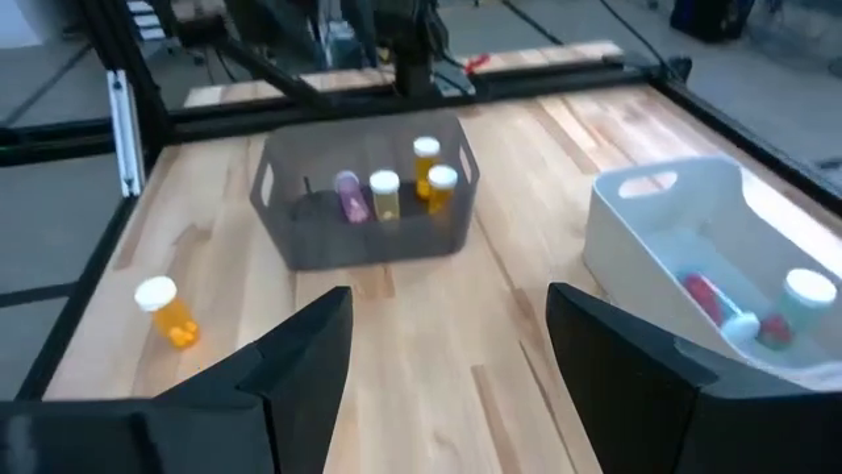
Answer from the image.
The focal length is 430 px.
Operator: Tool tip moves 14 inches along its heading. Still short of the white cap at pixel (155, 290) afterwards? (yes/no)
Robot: No.
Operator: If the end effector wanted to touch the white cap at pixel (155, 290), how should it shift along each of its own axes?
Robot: Left: 8.0 inches; down: 3.6 inches; forward: 7.1 inches.
